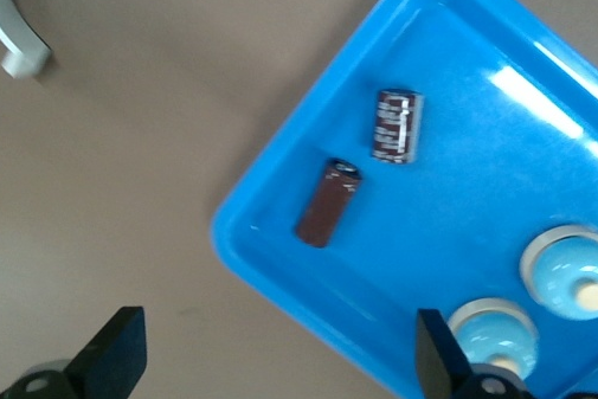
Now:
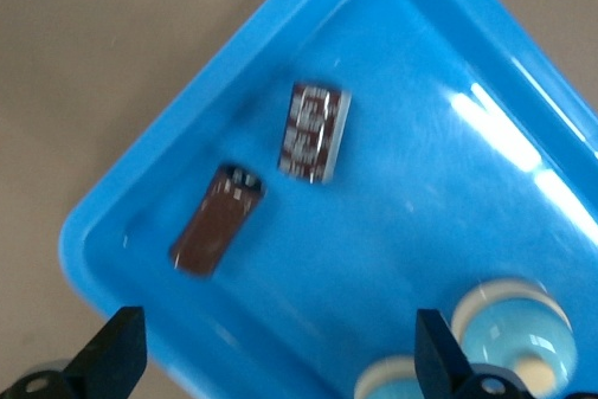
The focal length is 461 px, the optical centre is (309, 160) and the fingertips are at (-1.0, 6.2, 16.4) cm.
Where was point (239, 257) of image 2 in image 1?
[346, 228]
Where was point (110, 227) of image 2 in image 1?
[246, 218]
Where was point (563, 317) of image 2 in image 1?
out of view
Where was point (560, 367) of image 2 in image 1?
out of view
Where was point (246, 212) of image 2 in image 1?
[349, 193]
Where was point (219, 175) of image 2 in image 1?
[326, 167]
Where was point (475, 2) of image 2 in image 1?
[511, 14]
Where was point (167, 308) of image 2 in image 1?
[293, 273]
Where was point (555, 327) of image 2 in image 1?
out of view
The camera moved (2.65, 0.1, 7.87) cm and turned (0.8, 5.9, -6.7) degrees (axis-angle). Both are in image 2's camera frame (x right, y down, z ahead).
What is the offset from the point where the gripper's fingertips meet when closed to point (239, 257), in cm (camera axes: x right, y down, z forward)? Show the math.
Match in image 1: (346, 228)
Lens distortion: small
Corrected for the turn = (346, 228) rotated by (-0.8, -5.9, 6.7) degrees = (290, 236)
Shift in x = 290 − 239 = 51 px
Pixels from centre = 290 − 309 = -19 px
Depth = (focal length × move right − pixels from centre × move ahead) / shift = (461 × 2.65 − (-19) × 7.87) / 51 = (1221.65 − (-149.53)) / 51 = 1371.18 / 51 = 26.9 cm
Right of the camera = (x − centre x) × depth / focal length = (239 − 309) × 26.9 / 461 = -4.1 cm
Down from the camera = (y − centre y) × depth / focal length = (257 − 160) × 26.9 / 461 = 5.7 cm
From the fingertips = (right, down, depth) − fingertips = (-4.1, 5.7, 26.9) − (-1.0, 6.2, 16.4) = (-3.1, -0.5, 10.5) cm
Between the fingers? no
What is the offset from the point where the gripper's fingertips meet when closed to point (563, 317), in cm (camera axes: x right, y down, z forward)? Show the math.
Match in image 1: out of view, so can't triangulate
Depth ≈ 25.3 cm
Right of the camera ≈ 14.1 cm
Down from the camera ≈ 8.8 cm
From the fingertips = (right, down, depth) − fingertips = (14.1, 8.8, 25.3) − (-1.0, 6.2, 16.4) = (15.1, 2.6, 8.9) cm
Between the fingers? no
